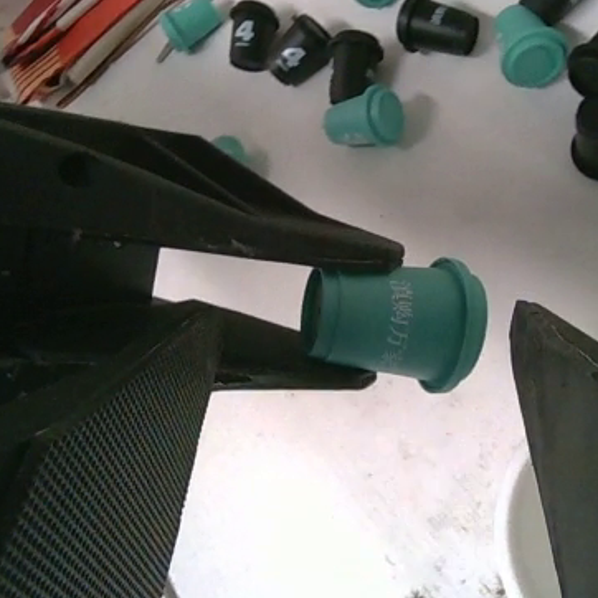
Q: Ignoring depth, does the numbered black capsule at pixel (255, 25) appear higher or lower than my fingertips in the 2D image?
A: higher
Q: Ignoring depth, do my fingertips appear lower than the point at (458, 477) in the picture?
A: no
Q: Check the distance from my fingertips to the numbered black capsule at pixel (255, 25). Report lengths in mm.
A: 360 mm
